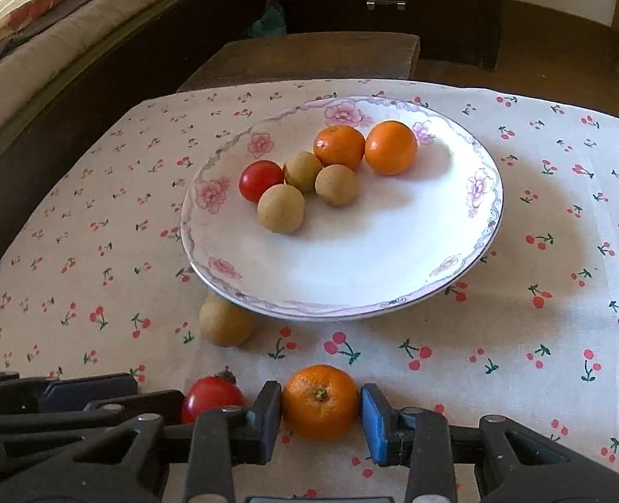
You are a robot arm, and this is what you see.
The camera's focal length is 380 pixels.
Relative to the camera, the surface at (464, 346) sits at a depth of 0.17 m.
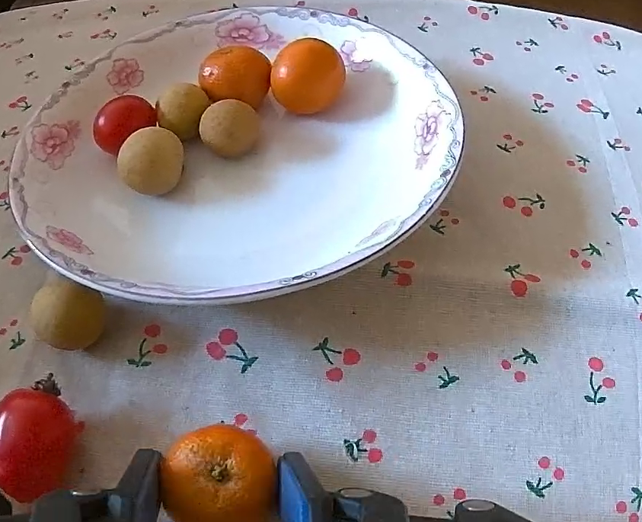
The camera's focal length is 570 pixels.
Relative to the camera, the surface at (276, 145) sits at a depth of 0.24 m.
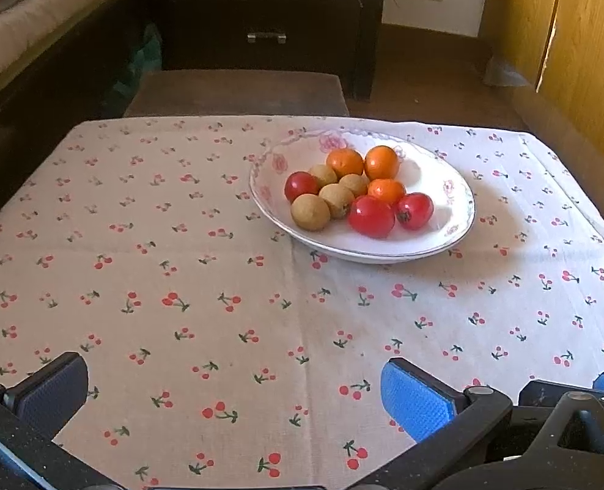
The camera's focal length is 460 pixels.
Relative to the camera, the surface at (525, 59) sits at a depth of 1.09 m.
